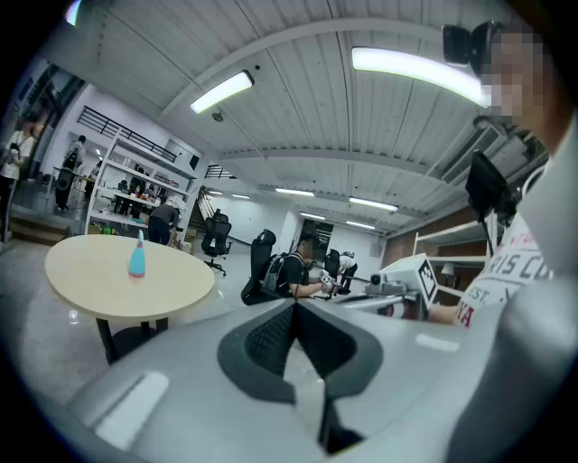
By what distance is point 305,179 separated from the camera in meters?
3.735

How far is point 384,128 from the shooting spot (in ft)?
4.596

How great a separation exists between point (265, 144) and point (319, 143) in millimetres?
1162

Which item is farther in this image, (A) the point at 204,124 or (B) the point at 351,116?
(A) the point at 204,124

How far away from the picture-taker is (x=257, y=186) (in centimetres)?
501.5

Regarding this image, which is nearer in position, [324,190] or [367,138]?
[367,138]

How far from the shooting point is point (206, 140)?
8.906 feet

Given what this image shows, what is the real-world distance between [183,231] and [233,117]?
253.1cm

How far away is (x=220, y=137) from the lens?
8.298 ft

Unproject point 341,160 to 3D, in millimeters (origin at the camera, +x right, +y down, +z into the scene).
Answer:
(879, -1269, 2176)

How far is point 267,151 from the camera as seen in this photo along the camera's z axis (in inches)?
107.44

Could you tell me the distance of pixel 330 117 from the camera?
1.548 metres

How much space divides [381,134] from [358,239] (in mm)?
4236

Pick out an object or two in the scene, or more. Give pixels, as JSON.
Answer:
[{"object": "bottle", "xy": [136, 256]}]

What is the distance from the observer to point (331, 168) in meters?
2.831

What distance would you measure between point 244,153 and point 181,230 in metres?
2.319

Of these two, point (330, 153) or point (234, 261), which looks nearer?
point (330, 153)

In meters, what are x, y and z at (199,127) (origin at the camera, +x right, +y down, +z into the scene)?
(-2.040, -2.303, 2.193)
